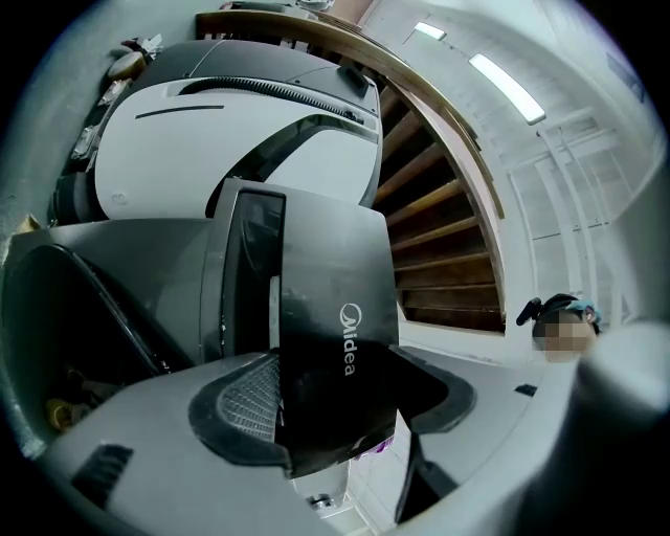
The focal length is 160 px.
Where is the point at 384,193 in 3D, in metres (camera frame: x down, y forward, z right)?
(-0.716, 1.361, 0.482)

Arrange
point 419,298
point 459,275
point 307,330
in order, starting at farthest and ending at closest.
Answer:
point 419,298 > point 459,275 > point 307,330

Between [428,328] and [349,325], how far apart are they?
1.86 m

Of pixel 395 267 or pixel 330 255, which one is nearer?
pixel 330 255

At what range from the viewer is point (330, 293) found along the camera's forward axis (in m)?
0.10

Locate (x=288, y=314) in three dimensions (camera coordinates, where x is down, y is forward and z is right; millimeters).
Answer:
(29, 97, -29)

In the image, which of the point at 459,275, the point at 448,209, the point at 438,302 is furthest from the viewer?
the point at 438,302

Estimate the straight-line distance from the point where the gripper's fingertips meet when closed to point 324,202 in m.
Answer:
0.11

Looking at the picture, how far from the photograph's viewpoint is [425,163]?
94.2 centimetres

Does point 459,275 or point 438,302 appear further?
point 438,302

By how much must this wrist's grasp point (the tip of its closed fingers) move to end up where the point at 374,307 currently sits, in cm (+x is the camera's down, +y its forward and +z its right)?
(-2.6, 0.1, 2.2)

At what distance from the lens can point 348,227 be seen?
0.12 meters

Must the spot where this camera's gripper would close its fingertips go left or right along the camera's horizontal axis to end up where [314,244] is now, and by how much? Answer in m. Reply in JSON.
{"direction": "left", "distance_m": 0.021}

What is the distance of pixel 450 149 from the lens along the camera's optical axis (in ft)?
2.38

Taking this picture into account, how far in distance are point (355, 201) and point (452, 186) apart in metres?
0.94

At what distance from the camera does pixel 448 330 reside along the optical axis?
52.00 inches

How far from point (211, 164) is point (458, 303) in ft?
6.11

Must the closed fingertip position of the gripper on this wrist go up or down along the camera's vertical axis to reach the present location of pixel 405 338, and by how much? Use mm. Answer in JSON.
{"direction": "down", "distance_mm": 833}

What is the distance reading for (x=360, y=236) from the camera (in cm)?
12.0

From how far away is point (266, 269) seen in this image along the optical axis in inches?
4.13

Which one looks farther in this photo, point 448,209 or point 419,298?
point 419,298

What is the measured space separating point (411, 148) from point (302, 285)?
4.533 ft

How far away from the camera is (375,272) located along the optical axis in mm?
117

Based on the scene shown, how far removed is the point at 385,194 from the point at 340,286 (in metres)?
1.54

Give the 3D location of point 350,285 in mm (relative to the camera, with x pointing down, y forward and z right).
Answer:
(11, 110, 12)

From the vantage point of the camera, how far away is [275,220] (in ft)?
0.36

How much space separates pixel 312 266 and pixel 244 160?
335 millimetres
